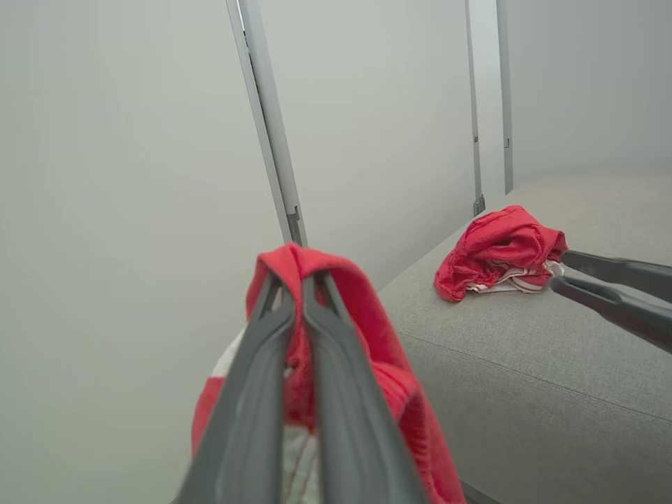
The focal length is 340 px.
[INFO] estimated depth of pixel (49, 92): 16 inches
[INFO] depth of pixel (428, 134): 47 inches
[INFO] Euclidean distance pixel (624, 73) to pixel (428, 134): 25 inches
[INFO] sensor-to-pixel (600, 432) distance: 15 inches
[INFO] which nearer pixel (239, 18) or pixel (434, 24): pixel (239, 18)
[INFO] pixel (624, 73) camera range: 44 inches
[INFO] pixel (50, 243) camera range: 17 inches
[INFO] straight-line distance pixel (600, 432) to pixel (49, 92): 31 inches
